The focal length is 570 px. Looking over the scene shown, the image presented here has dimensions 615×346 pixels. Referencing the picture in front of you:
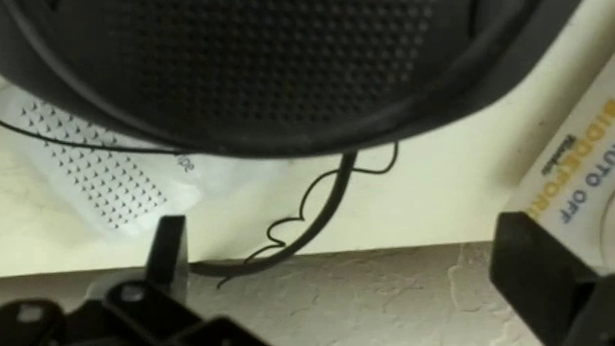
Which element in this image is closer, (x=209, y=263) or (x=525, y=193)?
(x=525, y=193)

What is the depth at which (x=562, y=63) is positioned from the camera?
17.7 centimetres

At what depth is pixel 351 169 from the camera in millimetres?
185

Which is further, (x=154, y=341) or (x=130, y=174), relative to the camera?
(x=130, y=174)

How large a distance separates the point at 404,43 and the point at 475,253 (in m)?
0.153

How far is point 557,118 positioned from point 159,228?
130 mm

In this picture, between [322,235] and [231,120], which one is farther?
[322,235]

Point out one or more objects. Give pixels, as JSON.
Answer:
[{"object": "clear plastic bag", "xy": [101, 166]}]

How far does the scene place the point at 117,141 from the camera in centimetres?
17.0

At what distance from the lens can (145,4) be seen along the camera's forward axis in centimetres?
9.9

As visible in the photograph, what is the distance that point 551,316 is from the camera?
0.140 metres

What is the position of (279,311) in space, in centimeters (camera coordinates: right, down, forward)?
(-1.2, 5.6, 23.1)

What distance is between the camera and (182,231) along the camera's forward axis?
14.2 cm

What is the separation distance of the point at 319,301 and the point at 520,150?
95 millimetres

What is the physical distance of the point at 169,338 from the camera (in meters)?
0.094

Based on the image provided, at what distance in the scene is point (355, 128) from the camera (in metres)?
0.124

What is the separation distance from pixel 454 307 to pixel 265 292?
0.074 m

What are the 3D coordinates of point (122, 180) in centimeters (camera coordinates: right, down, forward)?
(-6.1, 0.3, 18.1)
